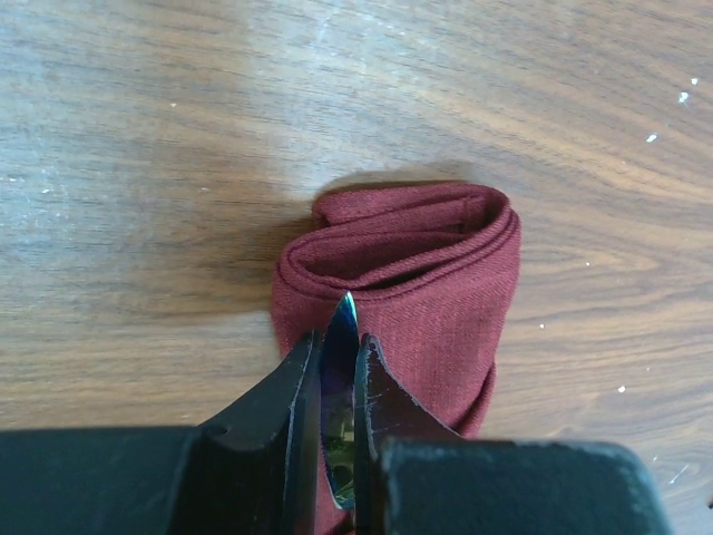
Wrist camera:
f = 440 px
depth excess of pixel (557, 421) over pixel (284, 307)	4.6 inches.
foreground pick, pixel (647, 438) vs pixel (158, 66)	Pixel (158, 66).
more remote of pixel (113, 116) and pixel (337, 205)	Pixel (337, 205).
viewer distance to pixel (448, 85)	5.7 inches.
